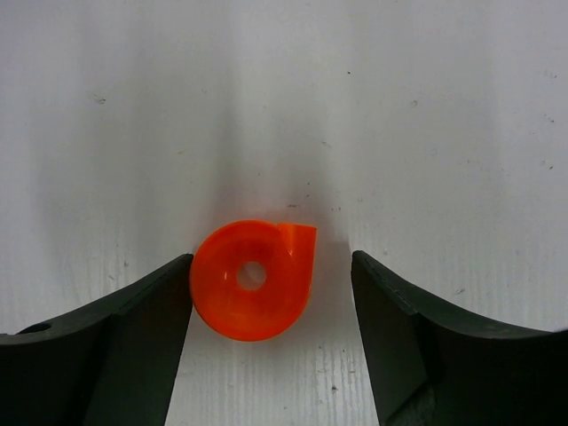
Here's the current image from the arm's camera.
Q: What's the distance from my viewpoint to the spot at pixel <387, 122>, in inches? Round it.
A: 6 in
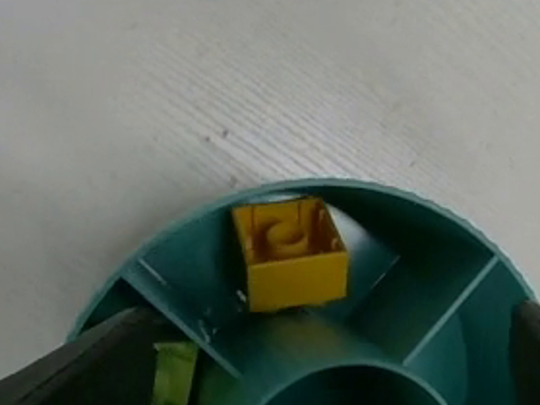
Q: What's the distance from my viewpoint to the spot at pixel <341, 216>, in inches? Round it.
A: 11 in
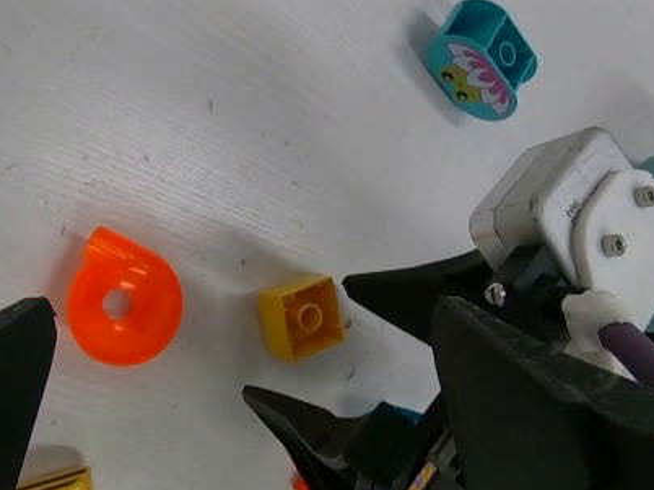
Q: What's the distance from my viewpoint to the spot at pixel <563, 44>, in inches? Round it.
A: 18 in
